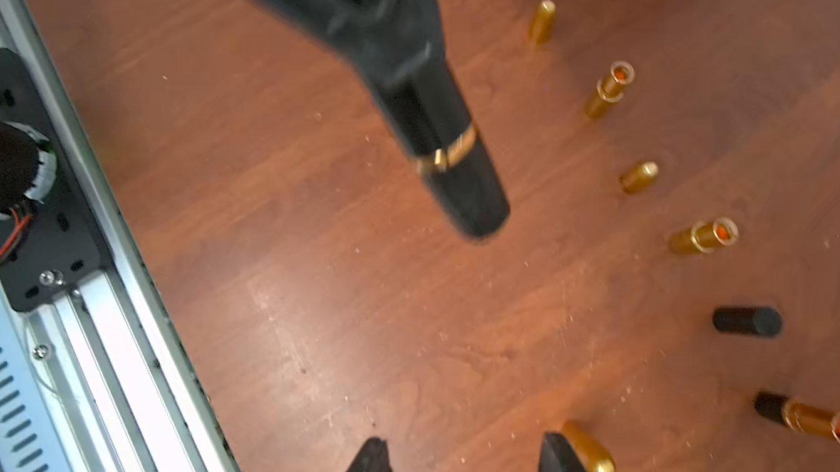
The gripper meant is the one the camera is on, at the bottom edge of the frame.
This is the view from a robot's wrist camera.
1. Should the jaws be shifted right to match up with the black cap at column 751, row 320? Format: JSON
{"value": true}
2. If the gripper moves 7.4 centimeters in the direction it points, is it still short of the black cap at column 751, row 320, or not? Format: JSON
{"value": true}
